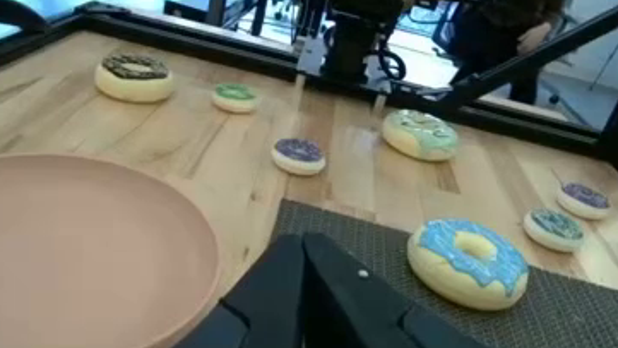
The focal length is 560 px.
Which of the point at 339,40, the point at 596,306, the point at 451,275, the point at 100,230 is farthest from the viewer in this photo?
the point at 339,40

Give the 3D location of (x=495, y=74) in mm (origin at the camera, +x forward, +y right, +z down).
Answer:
(725, 234, -126)

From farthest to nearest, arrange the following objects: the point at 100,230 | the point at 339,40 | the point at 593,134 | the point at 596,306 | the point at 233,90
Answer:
the point at 593,134 > the point at 339,40 > the point at 233,90 > the point at 596,306 > the point at 100,230

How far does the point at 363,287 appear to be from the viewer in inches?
3.22

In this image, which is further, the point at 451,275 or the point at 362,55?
the point at 362,55

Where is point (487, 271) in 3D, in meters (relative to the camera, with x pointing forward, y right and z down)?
(0.379, 0.116, 0.064)

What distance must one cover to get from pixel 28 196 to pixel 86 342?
13.5 centimetres

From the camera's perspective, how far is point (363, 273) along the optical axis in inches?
3.45

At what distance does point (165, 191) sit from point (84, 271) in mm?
85

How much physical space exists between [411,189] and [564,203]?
0.539 feet

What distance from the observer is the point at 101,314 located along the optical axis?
0.939 ft

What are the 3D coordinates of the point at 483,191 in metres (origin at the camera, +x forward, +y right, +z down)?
(0.573, 0.173, 0.017)

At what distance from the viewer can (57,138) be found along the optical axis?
448mm

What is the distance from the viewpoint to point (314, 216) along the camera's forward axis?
1.455 ft

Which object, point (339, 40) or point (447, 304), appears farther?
point (339, 40)

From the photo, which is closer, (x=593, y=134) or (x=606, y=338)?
(x=606, y=338)

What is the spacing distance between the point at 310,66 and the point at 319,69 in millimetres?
12

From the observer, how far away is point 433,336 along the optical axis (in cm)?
6.7

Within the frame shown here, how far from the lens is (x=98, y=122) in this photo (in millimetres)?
493

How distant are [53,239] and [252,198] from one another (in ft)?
0.53

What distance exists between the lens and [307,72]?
28.41 inches

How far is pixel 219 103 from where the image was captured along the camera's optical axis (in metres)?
0.59

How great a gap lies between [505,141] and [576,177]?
0.306 feet
